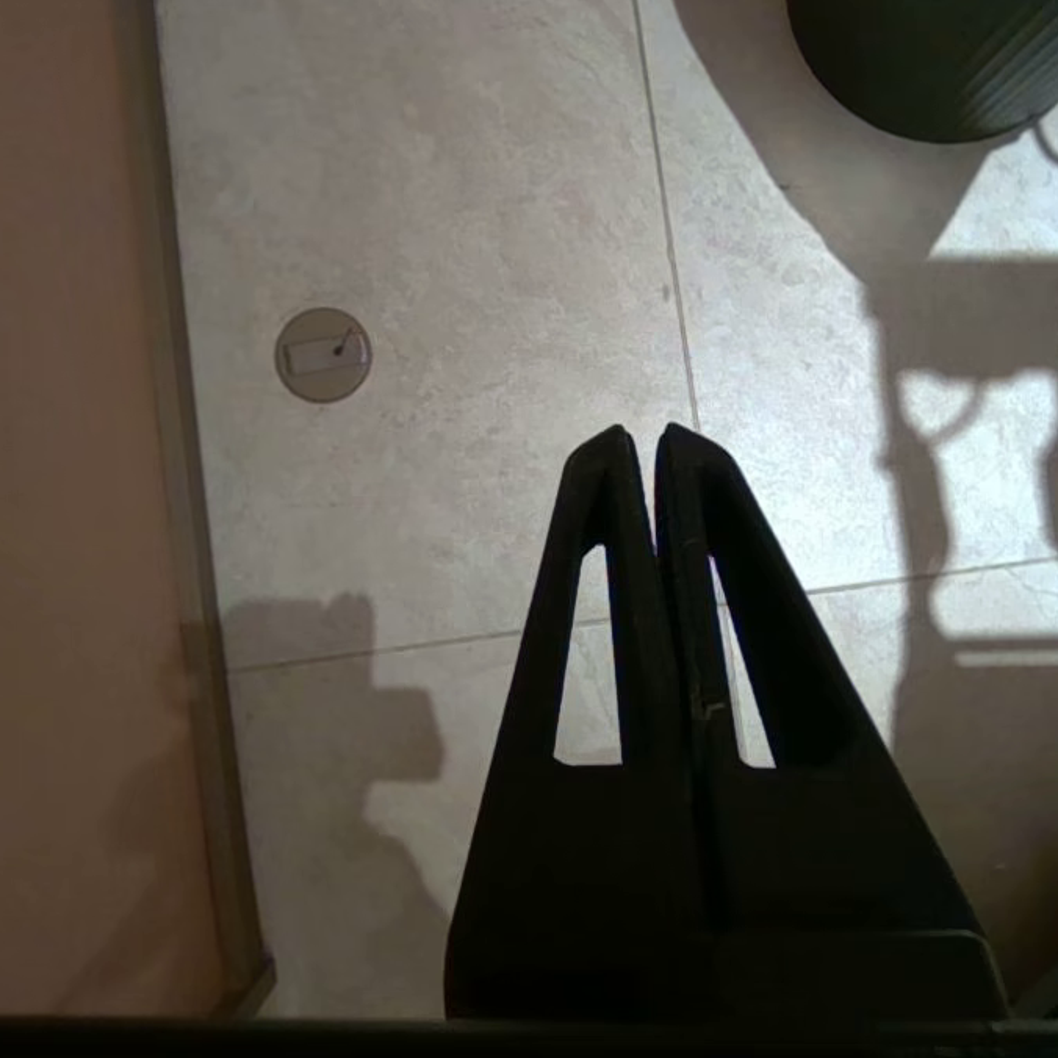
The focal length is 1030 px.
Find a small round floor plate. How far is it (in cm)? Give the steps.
Location: (321, 343)
Opposite edges: (289, 389), (356, 321)
Apparent size = √((356 - 289)² + (389 - 321)²) = 95 px
Real size ≈ 5.8 cm
Depth = focal length · real size / apparent size = 1030 · 5.8 / 95 = 62.9 cm
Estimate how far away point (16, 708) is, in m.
0.394
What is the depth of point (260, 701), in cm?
61.6
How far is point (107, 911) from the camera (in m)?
0.450
